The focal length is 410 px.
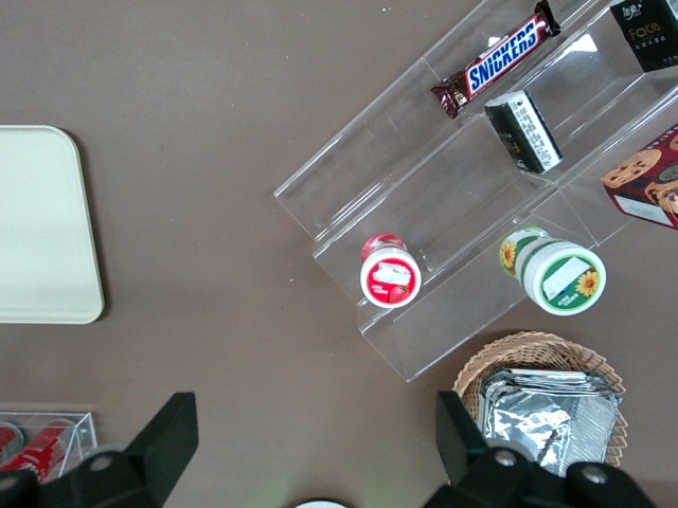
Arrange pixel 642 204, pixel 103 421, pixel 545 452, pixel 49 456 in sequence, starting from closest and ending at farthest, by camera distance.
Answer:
pixel 642 204, pixel 545 452, pixel 49 456, pixel 103 421

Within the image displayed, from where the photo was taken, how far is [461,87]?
1.456ft

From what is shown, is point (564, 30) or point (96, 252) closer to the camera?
point (564, 30)

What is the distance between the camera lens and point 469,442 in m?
0.105

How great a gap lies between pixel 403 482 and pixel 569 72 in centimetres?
61.6

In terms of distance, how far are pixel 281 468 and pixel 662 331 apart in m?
0.597

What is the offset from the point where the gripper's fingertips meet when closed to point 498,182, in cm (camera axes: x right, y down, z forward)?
(17.8, -13.2, 28.9)

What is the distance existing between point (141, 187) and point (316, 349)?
0.320m

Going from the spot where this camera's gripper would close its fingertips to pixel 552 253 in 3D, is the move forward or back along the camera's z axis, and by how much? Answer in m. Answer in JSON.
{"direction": "forward", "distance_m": 0.148}

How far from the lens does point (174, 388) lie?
0.607m

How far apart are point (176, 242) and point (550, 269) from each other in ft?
1.476

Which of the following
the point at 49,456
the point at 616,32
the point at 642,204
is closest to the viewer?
the point at 642,204

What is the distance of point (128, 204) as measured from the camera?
53.2cm

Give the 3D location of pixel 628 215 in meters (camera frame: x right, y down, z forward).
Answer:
(0.254, -0.035, 0.360)

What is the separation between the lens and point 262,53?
0.479 meters

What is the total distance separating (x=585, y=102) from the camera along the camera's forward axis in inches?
17.69

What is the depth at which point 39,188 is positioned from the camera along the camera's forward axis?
527 millimetres

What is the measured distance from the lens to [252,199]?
0.527 metres

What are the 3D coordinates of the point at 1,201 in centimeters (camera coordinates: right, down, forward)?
(-45.1, -7.0, 53.2)

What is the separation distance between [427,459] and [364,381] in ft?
0.561

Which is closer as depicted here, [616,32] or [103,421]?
[616,32]

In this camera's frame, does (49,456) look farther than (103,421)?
No

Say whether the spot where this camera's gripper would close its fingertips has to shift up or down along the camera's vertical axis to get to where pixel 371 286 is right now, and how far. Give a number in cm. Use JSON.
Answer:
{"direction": "up", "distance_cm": 2.4}

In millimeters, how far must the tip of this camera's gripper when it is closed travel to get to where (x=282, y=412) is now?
502

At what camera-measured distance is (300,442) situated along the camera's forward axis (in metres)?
0.629

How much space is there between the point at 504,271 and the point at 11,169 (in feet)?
2.000

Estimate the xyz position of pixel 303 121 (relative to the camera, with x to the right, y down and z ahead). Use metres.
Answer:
(-0.049, -0.164, 0.499)
